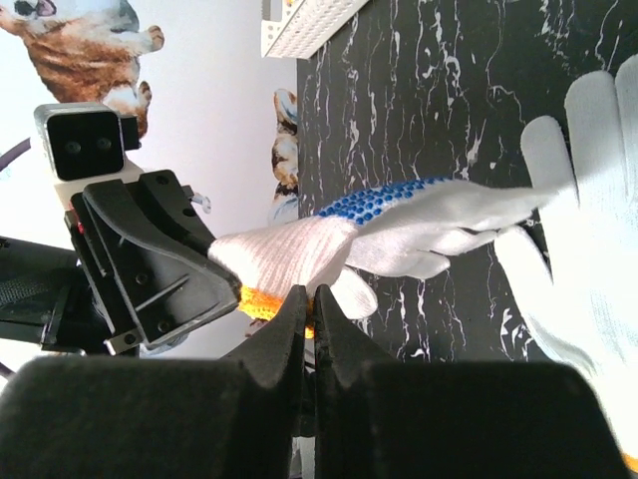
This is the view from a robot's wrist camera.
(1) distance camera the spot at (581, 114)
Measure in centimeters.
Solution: The camera is 23.8 cm from the spot at (581, 114).
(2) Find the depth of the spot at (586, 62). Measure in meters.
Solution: 0.239 m.
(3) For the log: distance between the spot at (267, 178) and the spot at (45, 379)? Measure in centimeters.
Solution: roughly 78.3 cm
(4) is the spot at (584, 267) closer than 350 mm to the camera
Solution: Yes.
